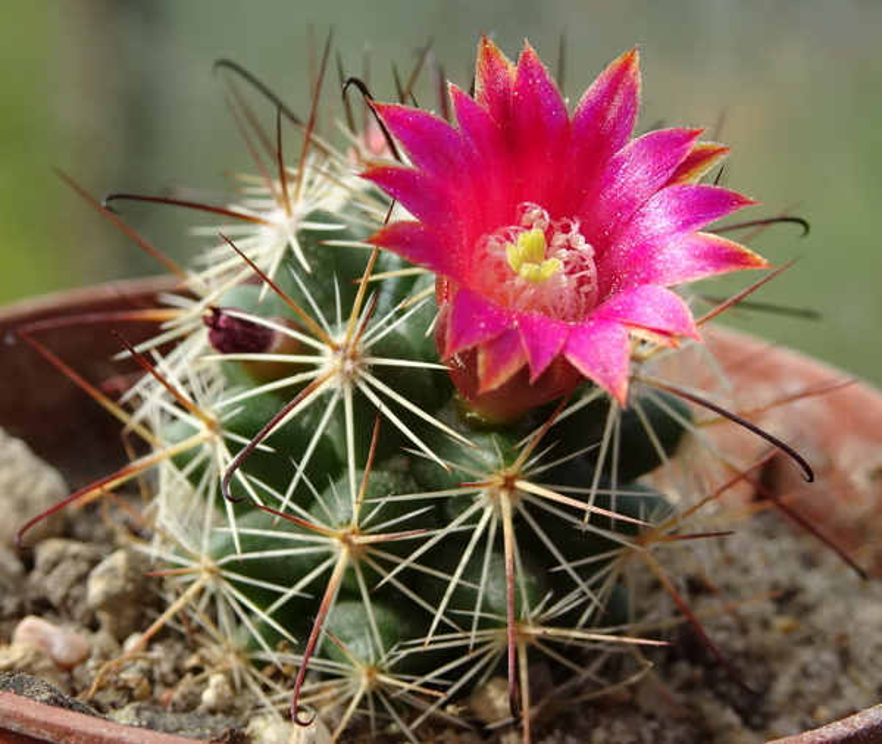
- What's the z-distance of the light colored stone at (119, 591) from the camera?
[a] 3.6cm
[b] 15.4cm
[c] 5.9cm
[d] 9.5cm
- d
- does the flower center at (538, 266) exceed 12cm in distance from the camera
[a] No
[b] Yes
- a
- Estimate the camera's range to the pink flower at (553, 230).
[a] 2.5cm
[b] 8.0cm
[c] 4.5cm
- b
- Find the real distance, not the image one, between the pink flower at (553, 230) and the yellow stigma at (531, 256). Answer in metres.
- 0.004m
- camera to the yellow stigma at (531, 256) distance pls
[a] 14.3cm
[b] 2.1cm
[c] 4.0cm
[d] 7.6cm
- d
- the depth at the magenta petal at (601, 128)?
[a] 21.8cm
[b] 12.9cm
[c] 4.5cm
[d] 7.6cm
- d
